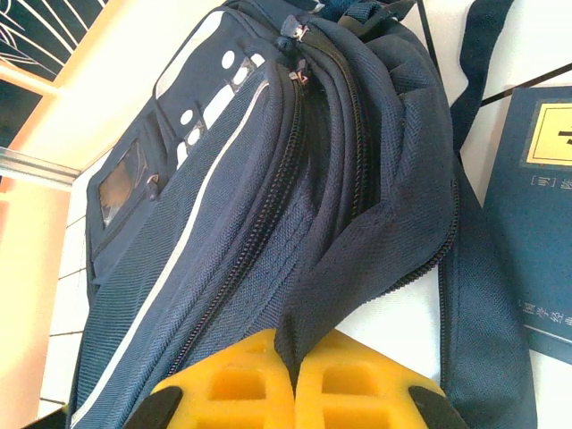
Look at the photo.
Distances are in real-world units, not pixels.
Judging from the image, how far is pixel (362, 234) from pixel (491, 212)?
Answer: My estimate is 12.5 centimeters.
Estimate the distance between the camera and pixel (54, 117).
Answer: Close to 57.3 centimeters.
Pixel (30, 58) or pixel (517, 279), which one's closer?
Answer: Pixel (517, 279).
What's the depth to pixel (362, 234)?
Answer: 9.3 centimeters, roughly.
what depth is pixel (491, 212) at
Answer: I'd estimate 18.2 centimeters.
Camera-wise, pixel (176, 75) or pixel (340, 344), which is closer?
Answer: Pixel (340, 344) is closer.
